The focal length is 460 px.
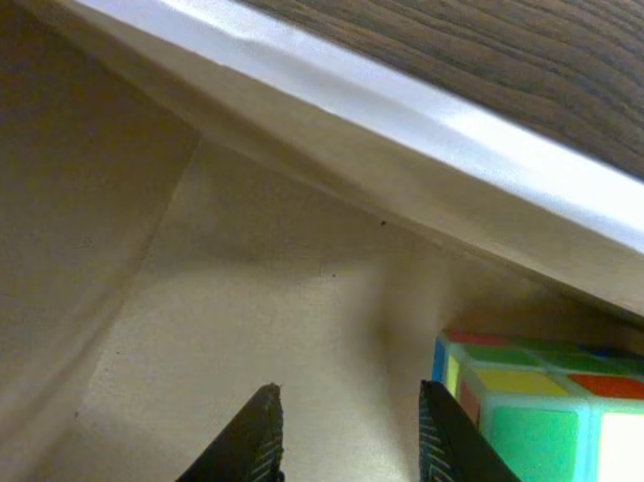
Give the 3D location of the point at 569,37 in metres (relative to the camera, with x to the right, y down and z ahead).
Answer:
(0.074, -0.061, 0.134)

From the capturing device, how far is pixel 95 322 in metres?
0.146

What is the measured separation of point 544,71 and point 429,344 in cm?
8.9

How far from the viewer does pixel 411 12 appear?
0.138 m

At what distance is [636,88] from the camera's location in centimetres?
13.3

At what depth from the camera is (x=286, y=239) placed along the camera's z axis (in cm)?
14.1

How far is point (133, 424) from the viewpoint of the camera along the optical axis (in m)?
0.146

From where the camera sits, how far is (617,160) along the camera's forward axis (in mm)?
133

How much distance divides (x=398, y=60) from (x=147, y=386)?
0.419 ft

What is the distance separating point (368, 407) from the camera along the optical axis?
0.139 metres

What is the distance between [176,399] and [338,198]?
0.265ft

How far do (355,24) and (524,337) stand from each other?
10.8cm

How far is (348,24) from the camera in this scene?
0.460ft

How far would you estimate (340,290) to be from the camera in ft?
0.459

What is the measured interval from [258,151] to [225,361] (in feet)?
0.213

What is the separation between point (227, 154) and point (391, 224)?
55 millimetres

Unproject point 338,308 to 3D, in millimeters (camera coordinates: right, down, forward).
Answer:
(5, 21, 140)

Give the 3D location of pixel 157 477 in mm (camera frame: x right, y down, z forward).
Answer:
(-52, 75, 145)
